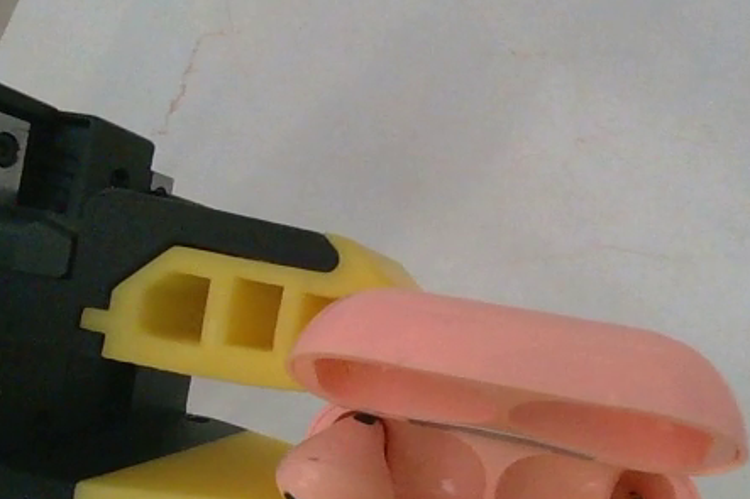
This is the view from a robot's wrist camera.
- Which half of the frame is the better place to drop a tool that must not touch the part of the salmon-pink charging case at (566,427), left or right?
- Left.
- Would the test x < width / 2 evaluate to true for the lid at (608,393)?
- No.
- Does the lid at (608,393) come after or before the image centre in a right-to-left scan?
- Before.
